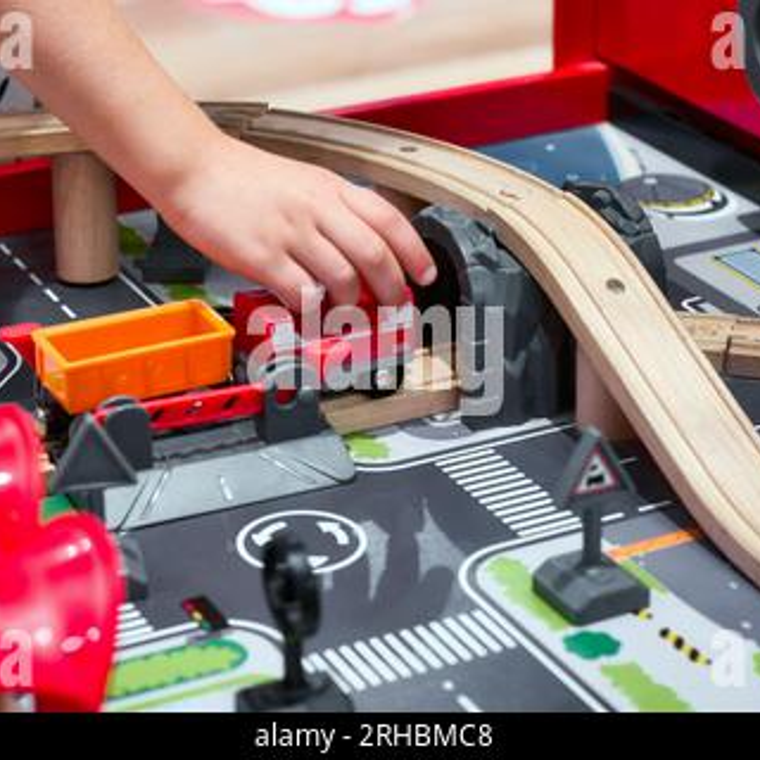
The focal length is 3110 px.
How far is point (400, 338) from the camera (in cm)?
123.8
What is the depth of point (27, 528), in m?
1.087
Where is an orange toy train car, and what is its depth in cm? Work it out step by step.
Location: (131, 355)
Endpoints: (34, 366), (231, 343)
Apparent size = sqrt((231 - 34)^2 + (366 - 343)^2) = 198 px
Real size ≈ 7.6 cm
Depth = focal length * real size / apparent size = 3110 * 7.6 / 198 = 119.4 cm
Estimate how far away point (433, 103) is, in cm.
148.3
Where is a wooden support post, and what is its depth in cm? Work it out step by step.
Location: (84, 219)
Endpoints: (79, 153), (91, 283)
Apparent size = sqrt((91 - 79)^2 + (283 - 153)^2) = 131 px
Real size ≈ 5.7 cm
Depth = focal length * real size / apparent size = 3110 * 5.7 / 131 = 135.3 cm
